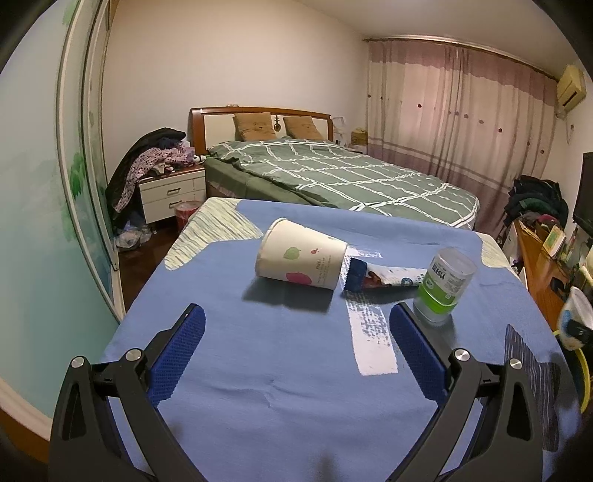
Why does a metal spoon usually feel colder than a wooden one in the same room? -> Metal conducts heat away from your hand faster than wood does.
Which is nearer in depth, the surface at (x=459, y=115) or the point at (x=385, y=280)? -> The point at (x=385, y=280).
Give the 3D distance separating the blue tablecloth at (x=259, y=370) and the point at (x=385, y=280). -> 16.8cm.
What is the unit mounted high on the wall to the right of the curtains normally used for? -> It is an air conditioner, normally used to cool the air in a room.
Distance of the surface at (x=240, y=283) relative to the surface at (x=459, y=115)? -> 329.3cm.
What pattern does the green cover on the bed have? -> It has pale lines that cross each other to form a grid-like pattern.
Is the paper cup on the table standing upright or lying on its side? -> The paper cup is lying on its side.
